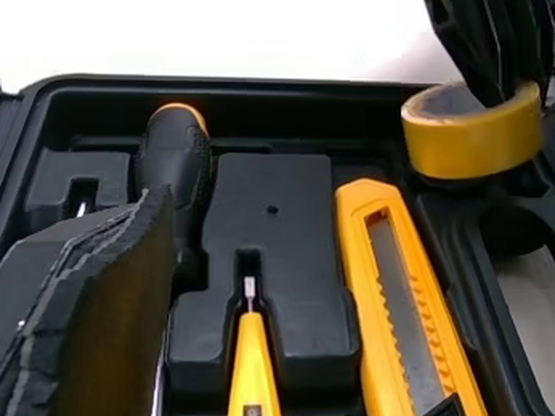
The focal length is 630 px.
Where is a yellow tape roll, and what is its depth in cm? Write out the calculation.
Position in the image: (462, 138)
Edge pixels: (405, 130), (541, 130)
Size in the image = 541 - 405 = 136 px
Physical size ≈ 4.5 cm
Depth = focal length × physical size / size in the image = 630 × 4.5 / 136 = 20.8 cm
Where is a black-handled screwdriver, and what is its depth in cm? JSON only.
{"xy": [174, 158], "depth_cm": 20.9}
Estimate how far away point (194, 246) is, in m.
0.19
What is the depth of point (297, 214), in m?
0.20
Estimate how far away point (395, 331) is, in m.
0.18
